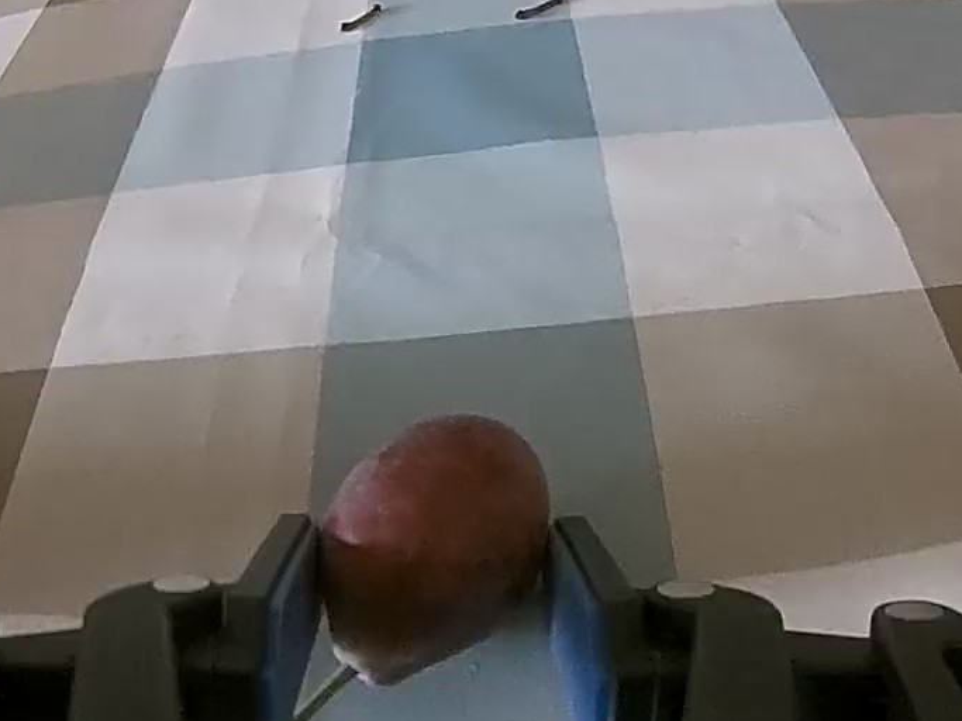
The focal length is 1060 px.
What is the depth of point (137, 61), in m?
0.332
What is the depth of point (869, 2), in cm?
30.3
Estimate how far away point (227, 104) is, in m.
0.302
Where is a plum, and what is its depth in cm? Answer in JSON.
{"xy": [431, 537], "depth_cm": 12.6}
